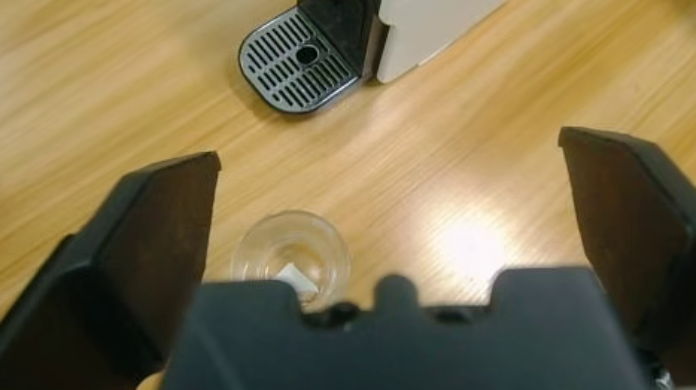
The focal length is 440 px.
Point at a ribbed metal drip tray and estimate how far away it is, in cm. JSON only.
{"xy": [291, 64], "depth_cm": 36.1}
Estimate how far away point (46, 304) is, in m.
0.068
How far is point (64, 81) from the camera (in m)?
0.352
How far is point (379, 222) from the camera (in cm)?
36.8
